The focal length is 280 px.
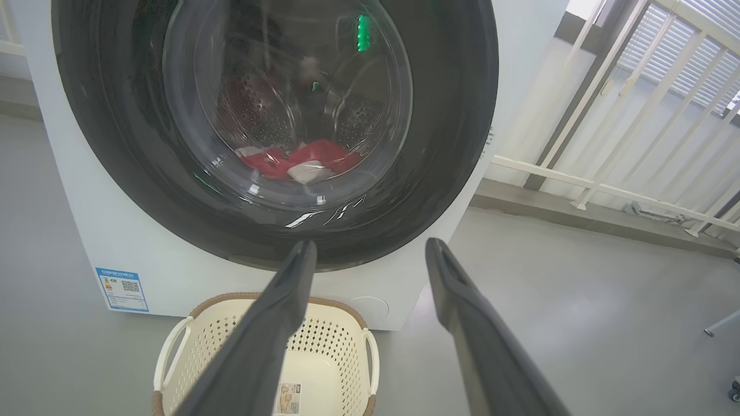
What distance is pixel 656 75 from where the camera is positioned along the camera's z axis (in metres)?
1.35

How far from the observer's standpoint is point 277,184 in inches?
18.79

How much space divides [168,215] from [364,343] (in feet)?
1.21

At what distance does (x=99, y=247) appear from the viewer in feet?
1.46

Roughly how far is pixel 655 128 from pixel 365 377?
6.916ft

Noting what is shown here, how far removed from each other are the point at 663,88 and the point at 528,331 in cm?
157.5

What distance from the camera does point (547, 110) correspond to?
4.946 feet

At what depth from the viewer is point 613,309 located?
1.03 m

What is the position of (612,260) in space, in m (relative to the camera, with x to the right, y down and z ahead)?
(1.217, 0.188, 1.382)

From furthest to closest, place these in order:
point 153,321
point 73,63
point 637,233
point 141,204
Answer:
point 637,233, point 153,321, point 141,204, point 73,63

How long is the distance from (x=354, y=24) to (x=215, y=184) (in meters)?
0.29

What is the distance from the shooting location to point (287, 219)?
16.96 inches

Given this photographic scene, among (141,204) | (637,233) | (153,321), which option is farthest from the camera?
(637,233)

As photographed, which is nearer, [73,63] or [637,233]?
[73,63]

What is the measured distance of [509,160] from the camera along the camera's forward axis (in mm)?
1573

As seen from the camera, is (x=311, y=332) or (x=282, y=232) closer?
(x=282, y=232)

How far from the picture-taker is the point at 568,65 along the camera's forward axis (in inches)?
54.26

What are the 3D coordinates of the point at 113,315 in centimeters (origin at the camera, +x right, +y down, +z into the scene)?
(-52.8, 18.8, 55.3)

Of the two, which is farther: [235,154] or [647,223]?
[647,223]

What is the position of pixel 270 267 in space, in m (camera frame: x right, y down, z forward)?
(-0.160, 0.070, 0.448)

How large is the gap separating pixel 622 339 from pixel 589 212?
3.460 feet

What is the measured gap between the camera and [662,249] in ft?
5.62

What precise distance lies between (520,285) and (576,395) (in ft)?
1.28
